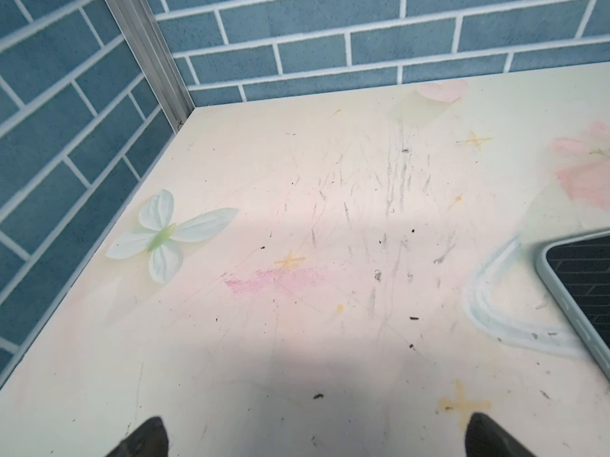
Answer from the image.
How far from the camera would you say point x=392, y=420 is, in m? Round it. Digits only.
0.15
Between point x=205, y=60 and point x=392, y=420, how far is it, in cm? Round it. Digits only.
45
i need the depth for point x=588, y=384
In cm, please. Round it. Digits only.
14
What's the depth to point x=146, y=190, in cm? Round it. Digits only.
33
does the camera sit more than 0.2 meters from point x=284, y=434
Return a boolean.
False
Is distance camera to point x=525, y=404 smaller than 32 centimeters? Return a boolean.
True
